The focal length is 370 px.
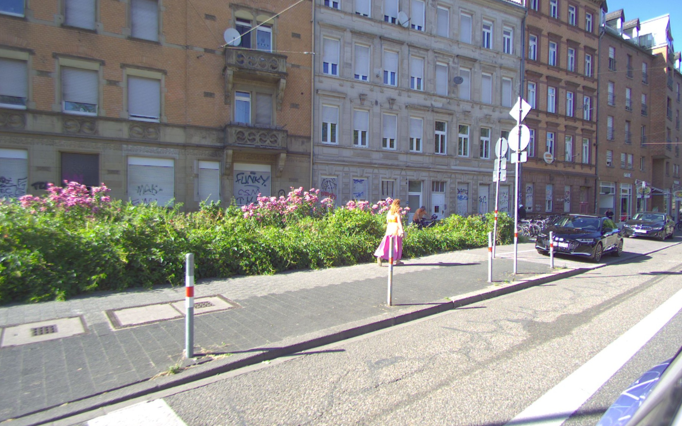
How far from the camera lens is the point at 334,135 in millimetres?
20097

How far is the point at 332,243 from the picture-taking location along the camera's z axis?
31.2 feet

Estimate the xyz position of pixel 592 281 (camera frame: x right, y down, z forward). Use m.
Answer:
(5.68, 1.48, 8.30)

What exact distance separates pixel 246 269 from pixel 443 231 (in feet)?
29.1

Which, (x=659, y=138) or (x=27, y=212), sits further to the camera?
(x=659, y=138)

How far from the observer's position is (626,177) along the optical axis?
3124 cm

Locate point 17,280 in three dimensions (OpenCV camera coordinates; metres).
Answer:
(-4.82, 0.97, 5.46)

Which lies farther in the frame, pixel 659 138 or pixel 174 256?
pixel 659 138

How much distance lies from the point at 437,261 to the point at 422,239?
187 cm

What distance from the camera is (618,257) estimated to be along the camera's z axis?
12563 mm

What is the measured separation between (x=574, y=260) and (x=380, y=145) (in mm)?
11706

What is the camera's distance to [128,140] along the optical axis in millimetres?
15493

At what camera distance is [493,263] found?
31.9ft

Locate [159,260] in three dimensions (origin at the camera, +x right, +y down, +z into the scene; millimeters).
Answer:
(-3329, 843, 6716)

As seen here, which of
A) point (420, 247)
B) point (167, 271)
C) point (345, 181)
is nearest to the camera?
point (167, 271)

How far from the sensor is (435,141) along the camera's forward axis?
871 inches

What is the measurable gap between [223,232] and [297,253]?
1710mm

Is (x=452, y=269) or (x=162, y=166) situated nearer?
(x=452, y=269)

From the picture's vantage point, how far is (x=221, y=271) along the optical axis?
24.2ft

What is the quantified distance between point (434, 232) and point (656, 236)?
56.1ft

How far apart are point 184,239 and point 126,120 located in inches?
422

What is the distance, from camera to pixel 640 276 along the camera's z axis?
912cm

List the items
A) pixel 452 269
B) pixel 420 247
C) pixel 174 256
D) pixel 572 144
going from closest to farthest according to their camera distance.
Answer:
pixel 174 256 → pixel 452 269 → pixel 420 247 → pixel 572 144
